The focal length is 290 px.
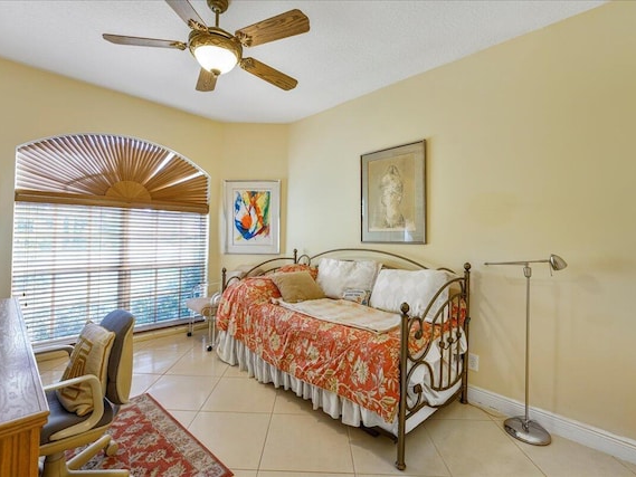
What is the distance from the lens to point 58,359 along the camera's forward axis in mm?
2918

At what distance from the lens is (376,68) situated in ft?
8.56

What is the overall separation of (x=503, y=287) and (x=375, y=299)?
0.97 metres

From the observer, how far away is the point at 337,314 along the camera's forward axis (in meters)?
2.28

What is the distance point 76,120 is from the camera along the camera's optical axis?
2941 mm

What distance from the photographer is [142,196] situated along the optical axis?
341 centimetres

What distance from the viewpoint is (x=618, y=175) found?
175 cm

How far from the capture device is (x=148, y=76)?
9.21ft

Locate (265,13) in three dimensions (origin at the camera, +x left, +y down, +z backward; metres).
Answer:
(0.36, -1.53, -2.01)

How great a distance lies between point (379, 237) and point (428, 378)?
1431 millimetres

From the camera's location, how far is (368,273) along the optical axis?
2.79 m

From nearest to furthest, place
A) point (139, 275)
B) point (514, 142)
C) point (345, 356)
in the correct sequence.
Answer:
1. point (345, 356)
2. point (514, 142)
3. point (139, 275)

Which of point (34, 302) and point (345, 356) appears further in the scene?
point (34, 302)

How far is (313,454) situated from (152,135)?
11.6ft

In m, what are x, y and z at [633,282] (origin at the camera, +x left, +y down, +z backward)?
(-1.83, 0.25, -1.70)

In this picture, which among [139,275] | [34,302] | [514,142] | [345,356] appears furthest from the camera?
[139,275]

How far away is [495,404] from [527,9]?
273cm

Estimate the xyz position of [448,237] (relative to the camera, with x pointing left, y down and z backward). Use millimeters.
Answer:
(-1101, -9, -2475)

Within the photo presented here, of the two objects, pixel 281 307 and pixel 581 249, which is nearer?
pixel 581 249

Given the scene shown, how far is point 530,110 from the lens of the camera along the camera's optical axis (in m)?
2.08

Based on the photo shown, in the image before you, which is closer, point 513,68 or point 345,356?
point 345,356

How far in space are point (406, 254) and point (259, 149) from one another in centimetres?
245

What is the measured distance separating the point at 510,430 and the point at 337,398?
1.15 metres
